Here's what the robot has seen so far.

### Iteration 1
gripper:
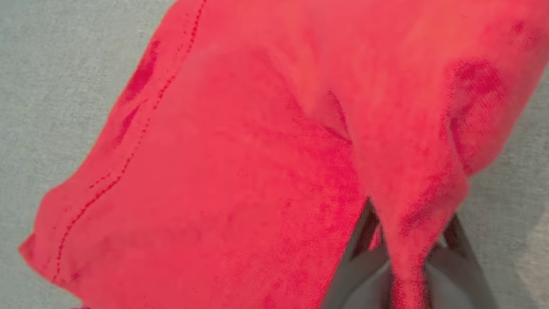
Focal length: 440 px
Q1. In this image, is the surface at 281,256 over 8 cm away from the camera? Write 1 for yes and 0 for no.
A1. 1


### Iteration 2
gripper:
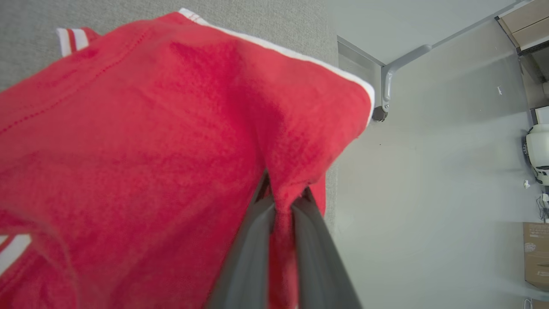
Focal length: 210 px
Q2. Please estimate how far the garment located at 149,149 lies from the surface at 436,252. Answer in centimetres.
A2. around 141.2 cm

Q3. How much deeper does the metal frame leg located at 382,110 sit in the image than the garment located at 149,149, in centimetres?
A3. around 76.6 cm


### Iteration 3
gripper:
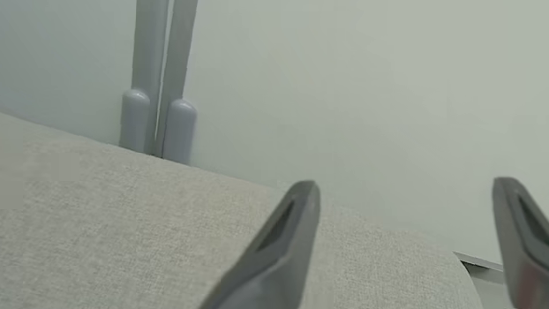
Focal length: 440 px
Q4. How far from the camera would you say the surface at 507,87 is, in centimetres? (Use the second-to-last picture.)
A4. around 220.1 cm

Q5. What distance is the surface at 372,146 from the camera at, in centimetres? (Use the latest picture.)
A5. around 74.2 cm

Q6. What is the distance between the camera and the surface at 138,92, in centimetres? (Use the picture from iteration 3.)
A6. around 74.6 cm

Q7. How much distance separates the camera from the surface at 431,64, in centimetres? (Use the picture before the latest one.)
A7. around 139.4 cm

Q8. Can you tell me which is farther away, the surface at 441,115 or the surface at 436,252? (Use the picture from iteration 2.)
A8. the surface at 441,115

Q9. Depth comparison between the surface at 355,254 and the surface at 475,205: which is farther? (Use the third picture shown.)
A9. the surface at 475,205

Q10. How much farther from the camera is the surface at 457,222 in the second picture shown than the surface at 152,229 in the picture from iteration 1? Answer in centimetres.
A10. 112.9 cm

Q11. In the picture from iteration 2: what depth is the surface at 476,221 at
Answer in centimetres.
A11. around 137.6 cm

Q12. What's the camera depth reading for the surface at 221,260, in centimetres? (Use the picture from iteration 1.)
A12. around 13.4 cm

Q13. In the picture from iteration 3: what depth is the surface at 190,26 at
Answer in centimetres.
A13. around 67.9 cm

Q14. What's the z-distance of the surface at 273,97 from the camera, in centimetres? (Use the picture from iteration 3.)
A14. around 72.2 cm

